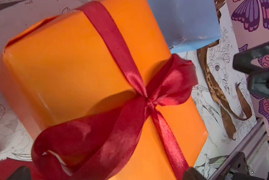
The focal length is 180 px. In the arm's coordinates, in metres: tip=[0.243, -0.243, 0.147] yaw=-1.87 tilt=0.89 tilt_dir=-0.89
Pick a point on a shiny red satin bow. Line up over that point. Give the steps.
Shiny red satin bow: pixel (148, 100)
Where the gripper would land: (95, 171)
Error right in the image ≈ 0.052 m
Error up in the image ≈ 0.042 m
Image right, in the arm's axes = (cos(yaw), sin(yaw)) = (cos(-1.87), sin(-1.87)) = (-0.295, -0.956)
Image up, in the arm's axes = (-sin(yaw), cos(yaw)) = (0.956, -0.295)
Move = error right · image right + error up · image up = 0.052 · (-0.295, -0.956) + 0.042 · (0.956, -0.295) = (0.025, -0.062) m
Goal = tip + move = (0.243, -0.243) + (0.025, -0.062) = (0.268, -0.305) m
Distance to move = √(0.025² + (-0.062)²) = 0.067 m
Already lined up (within 0.02 m)? 0.067 ≥ 0.02, so no
